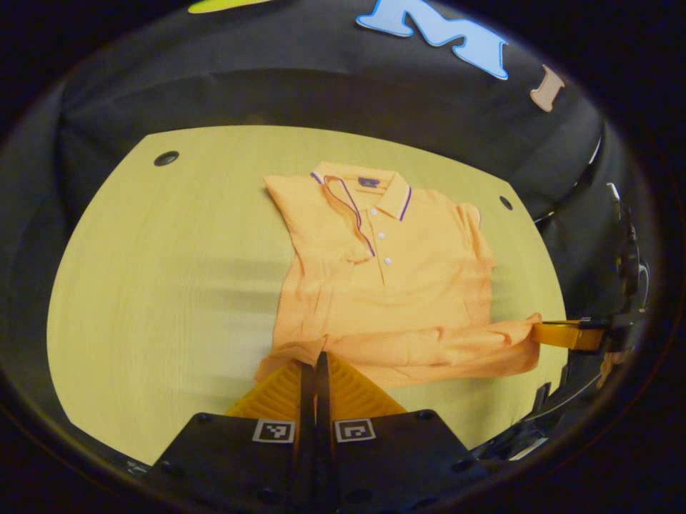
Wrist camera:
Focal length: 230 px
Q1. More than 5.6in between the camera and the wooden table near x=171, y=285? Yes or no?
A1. Yes

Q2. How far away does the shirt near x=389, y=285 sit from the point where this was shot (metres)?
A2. 0.32

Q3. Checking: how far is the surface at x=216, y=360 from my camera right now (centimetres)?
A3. 21

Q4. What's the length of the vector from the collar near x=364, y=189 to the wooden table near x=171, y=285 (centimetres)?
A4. 38

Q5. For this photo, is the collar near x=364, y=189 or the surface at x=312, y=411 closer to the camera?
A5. surface at x=312, y=411

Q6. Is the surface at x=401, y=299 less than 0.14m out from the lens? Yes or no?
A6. No

